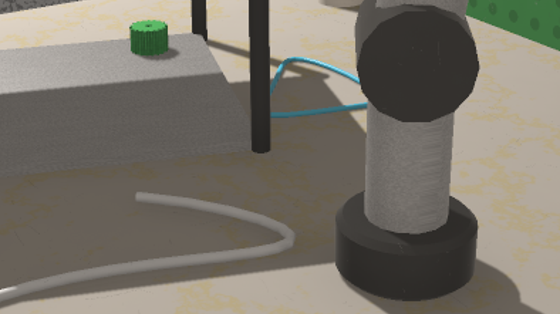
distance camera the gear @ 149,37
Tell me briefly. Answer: About 92.7cm from the camera.
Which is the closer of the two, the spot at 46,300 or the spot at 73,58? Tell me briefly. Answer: The spot at 46,300 is closest.
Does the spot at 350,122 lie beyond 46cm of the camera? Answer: Yes.
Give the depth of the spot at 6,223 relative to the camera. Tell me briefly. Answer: I'd estimate 67.0cm.
